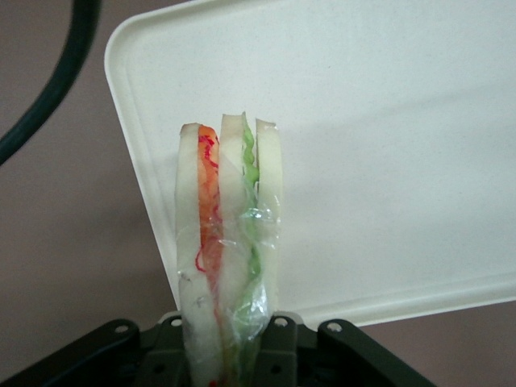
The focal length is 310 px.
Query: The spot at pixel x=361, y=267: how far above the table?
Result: Its height is 0.0 cm.
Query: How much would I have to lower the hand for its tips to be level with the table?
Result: The drop is 9.9 cm.
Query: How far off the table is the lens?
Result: It's 24.6 cm up.
